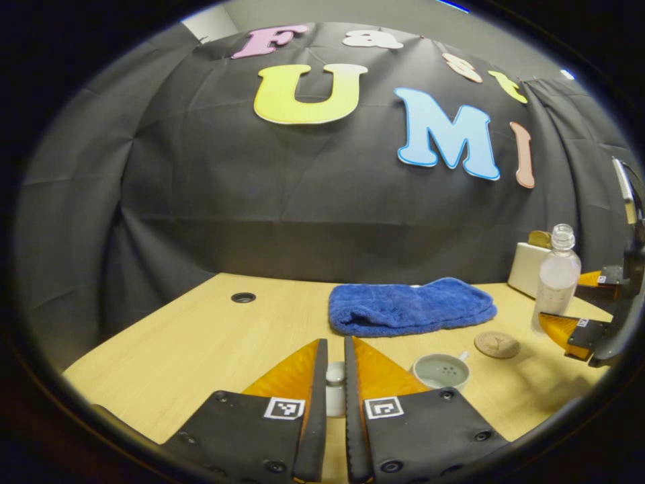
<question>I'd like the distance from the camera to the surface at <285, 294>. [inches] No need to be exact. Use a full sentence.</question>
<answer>In camera coordinates, the surface at <285, 294> has a depth of 20 in.</answer>
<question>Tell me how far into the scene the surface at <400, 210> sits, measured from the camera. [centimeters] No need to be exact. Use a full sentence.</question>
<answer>Along the camera's viewing axis, the surface at <400, 210> is 56 cm out.</answer>
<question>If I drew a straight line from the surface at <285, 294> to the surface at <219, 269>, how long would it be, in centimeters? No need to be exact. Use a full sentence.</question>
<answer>distance from the surface at <285, 294> to the surface at <219, 269> is roughly 26 cm</answer>
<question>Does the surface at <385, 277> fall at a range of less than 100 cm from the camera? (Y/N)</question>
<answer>Y</answer>
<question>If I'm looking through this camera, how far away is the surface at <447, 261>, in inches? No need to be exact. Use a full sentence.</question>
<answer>Measured from the camera, the surface at <447, 261> is 23 in away.</answer>
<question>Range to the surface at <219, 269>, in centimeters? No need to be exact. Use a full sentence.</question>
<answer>From where the picture was taken, the surface at <219, 269> is about 62 cm away.</answer>
